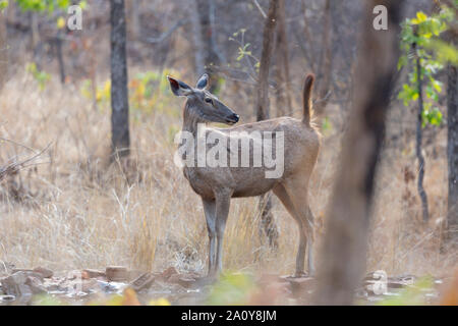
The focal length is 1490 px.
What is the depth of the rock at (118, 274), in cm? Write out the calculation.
Endpoints: (104, 273), (128, 273)
Real span ≈ 18.8 cm
Apparent span = 128 − 104 = 24 px
Distance = focal length × real span ÷ apparent span = 1490 × 18.8 ÷ 24 = 1167.2 cm
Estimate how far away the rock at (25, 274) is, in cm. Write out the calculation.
Endpoints: (12, 271), (43, 276)
Real span ≈ 25.1 cm
Apparent span = √((43 − 12)² + (276 − 271)²) = 31 px
Distance = focal length × real span ÷ apparent span = 1490 × 25.1 ÷ 31 = 1206.4 cm
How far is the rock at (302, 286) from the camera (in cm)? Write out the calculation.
Endpoints: (288, 286), (314, 284)
Real span ≈ 18.7 cm
Apparent span = √((314 − 288)² + (286 − 284)²) = 26 px
Distance = focal length × real span ÷ apparent span = 1490 × 18.7 ÷ 26 = 1071.7 cm
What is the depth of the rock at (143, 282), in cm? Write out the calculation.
Endpoints: (133, 289), (153, 274)
Real span ≈ 18.5 cm
Apparent span = √((153 − 133)² + (289 − 274)²) = 25 px
Distance = focal length × real span ÷ apparent span = 1490 × 18.5 ÷ 25 = 1102.6 cm
